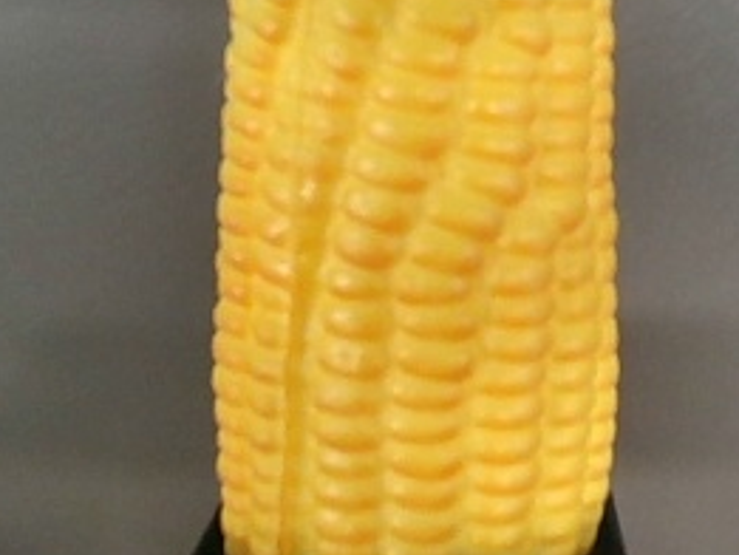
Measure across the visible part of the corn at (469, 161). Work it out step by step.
Physical size ≈ 4.0 cm
Edges: (225, 161), (610, 161)
Size in pixels = 610 - 225 = 385 px
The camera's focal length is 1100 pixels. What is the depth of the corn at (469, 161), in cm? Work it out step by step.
Depth = focal length × physical size / size in pixels = 1100 × 4.0 / 385 = 11.4 cm
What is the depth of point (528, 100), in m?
0.105
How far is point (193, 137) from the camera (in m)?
0.181
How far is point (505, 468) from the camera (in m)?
0.114
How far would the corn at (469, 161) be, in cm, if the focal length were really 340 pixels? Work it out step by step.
Depth = focal length × physical size / size in pixels = 340 × 4.0 / 385 = 3.5 cm
